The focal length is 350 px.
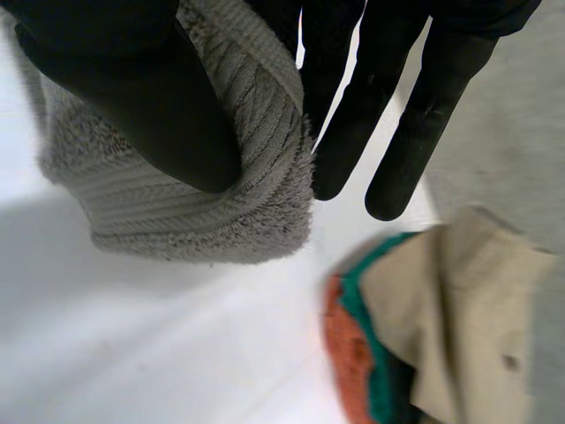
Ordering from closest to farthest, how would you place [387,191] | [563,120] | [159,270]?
1. [387,191]
2. [159,270]
3. [563,120]

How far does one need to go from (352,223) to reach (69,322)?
36.8 centimetres

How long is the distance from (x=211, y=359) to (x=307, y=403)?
0.137 meters

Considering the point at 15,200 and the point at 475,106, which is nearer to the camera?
the point at 15,200

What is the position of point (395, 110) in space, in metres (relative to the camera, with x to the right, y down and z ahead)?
(0.231, -0.197, 0.694)

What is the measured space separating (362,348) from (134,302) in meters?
0.235

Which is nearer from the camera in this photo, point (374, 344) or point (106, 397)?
point (106, 397)

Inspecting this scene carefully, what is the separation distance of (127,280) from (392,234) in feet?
1.423

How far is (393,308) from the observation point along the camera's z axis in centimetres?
33.2

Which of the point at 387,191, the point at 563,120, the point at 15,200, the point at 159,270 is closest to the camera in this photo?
the point at 387,191

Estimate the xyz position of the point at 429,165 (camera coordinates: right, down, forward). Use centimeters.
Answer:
(30.5, -8.8, 70.5)

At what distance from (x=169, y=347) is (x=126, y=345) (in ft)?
0.115

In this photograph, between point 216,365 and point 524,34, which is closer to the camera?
point 216,365

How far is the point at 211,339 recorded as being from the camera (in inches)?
12.35

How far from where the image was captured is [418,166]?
12.4cm

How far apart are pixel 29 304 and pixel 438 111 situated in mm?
264

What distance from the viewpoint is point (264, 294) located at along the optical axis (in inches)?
14.41

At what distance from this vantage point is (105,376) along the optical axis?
9.89 inches

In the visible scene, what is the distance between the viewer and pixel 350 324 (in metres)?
0.379

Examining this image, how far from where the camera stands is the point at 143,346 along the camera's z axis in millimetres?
273

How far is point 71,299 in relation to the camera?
24.5 cm

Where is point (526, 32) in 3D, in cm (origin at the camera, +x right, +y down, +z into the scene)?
(39.6, -28.3, 55.2)

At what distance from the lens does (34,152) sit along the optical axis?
0.817 feet
